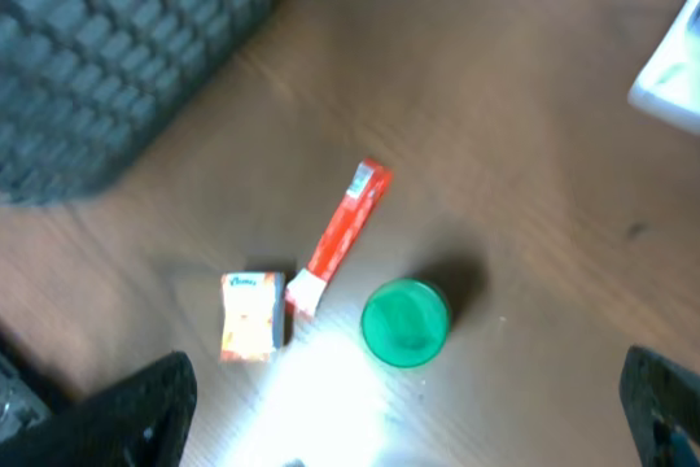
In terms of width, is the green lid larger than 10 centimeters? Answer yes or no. no
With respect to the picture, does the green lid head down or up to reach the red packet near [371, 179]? up
